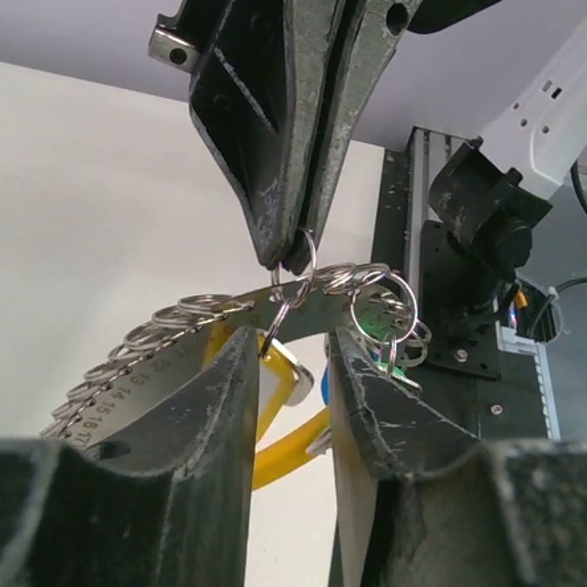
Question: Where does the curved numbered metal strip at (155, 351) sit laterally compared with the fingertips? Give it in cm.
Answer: Left 4.0 centimeters

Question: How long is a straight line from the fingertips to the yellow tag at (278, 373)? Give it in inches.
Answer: 0.7 inches

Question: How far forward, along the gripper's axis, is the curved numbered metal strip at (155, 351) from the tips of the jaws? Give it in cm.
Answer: 0.7 centimeters

